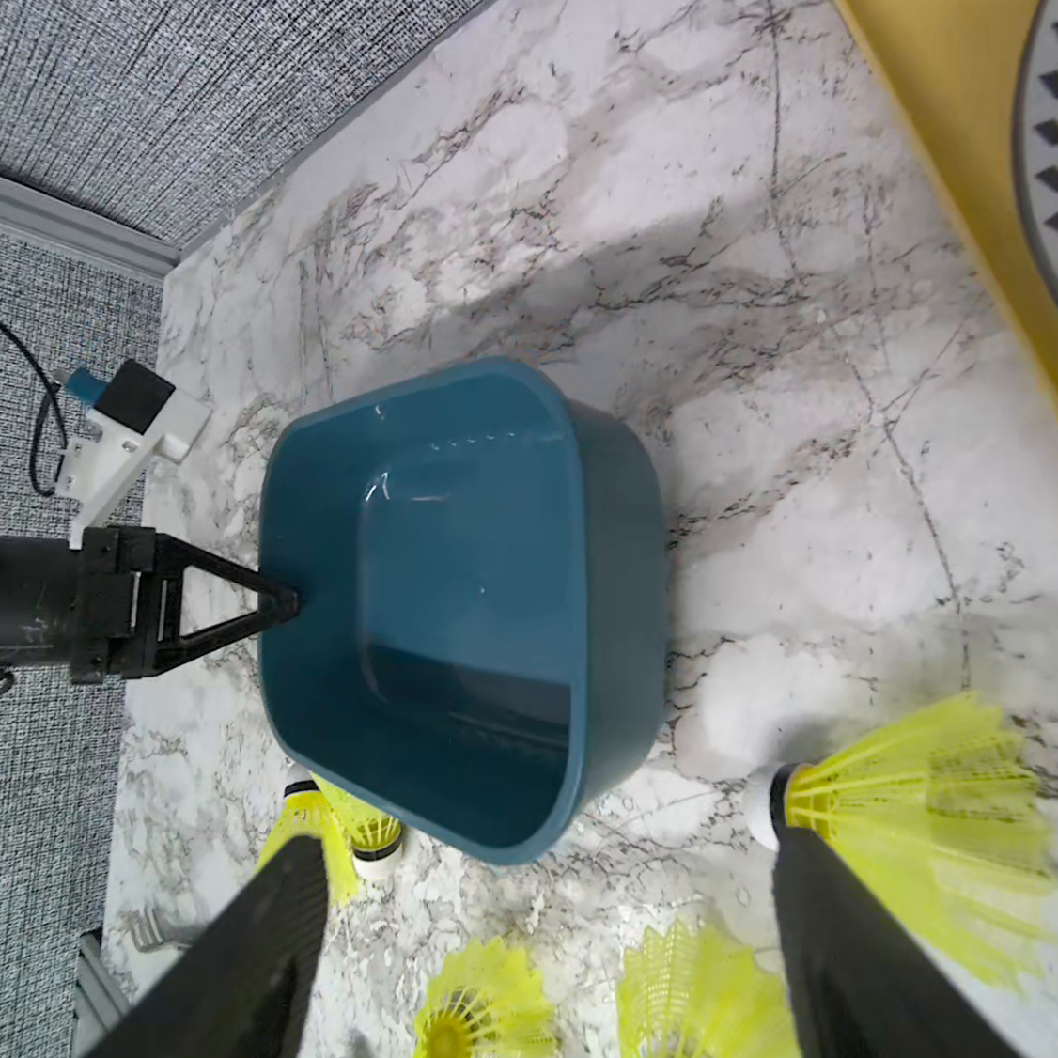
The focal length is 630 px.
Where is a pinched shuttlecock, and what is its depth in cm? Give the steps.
Location: (484, 1053)
Edges: (418, 1019), (552, 1019)
Apparent size = 552 - 418 = 134 px
Physical size ≈ 6.0 cm
Distance from the camera = focal length · physical size / apparent size = 630 · 6.0 / 134 = 28.2 cm
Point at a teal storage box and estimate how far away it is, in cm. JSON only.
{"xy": [465, 536], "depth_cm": 33.7}
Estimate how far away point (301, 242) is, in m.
0.519
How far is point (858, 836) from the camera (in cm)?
18.0
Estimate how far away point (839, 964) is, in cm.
7.7
